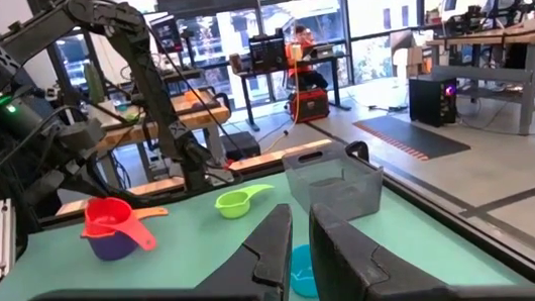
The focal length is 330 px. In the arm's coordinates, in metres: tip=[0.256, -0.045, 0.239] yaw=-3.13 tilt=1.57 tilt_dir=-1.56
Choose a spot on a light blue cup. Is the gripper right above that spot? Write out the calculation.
Light blue cup: at (302, 278)
Spot straight below the gripper: below the picture
Offset right in the picture ≈ -0.010 m
Offset up in the picture ≈ 0.254 m
Picture right, in the arm's axes = (cos(yaw), sin(yaw)) = (cos(-3.13), sin(-3.13)) = (-1.000, -0.012)
Picture up, in the arm's axes = (-sin(yaw), cos(yaw)) = (0.012, -1.000)
Move = offset right * picture right + offset up * picture up = -0.010 * (-1.000, -0.012) + 0.254 * (0.012, -1.000) = (0.013, -0.254) m
Target = tip + move = (0.256, -0.045) + (0.013, -0.254) = (0.269, -0.299) m
Length of the move = sqrt(0.013^2 + (-0.254)^2) = 0.254 m
Lined up (within 0.02 m)? 0.254 >= 0.02, so no
